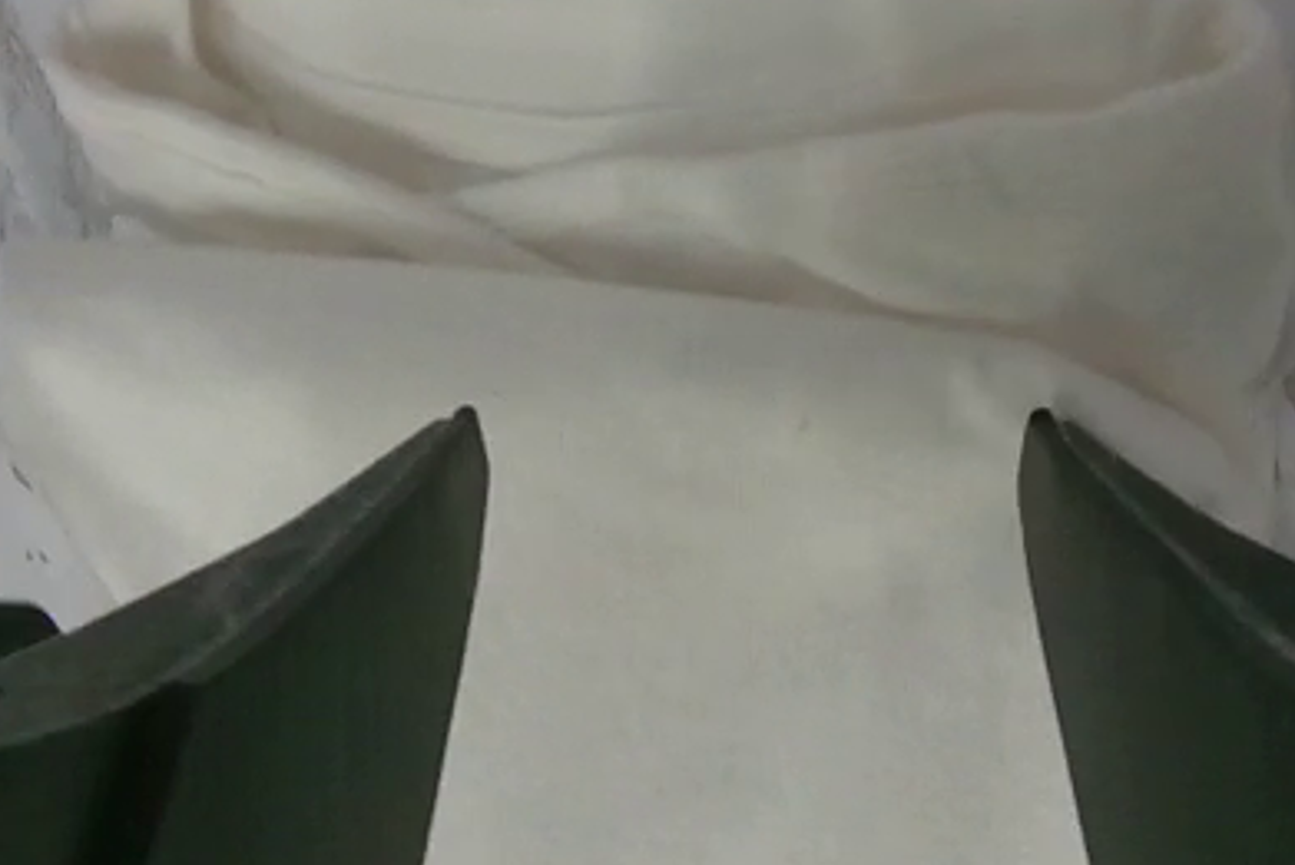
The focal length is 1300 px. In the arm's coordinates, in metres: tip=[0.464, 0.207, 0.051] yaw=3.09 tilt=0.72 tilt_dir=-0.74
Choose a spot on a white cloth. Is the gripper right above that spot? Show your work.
White cloth: pixel (760, 227)
Going straight down, the gripper lands at: (818, 395)
Offset right in the picture ~ -0.014 m
Offset up in the picture ~ 0.016 m
Picture right, in the arm's axes = (cos(yaw), sin(yaw)) = (cos(3.09), sin(3.09)) = (-0.999, 0.052)
Picture up, in the arm's axes = (-sin(yaw), cos(yaw)) = (-0.052, -0.999)
Move = offset right * picture right + offset up * picture up = -0.014 * (-0.999, 0.052) + 0.016 * (-0.052, -0.999) = (0.013, -0.017) m
New position = tip + move = (0.464, 0.207) + (0.013, -0.017) = (0.477, 0.190) m
Distance to move = sqrt(0.013**2 + (-0.017)**2) = 0.021 m
Lined up (within 0.02 m)? 0.021 >= 0.02, so no
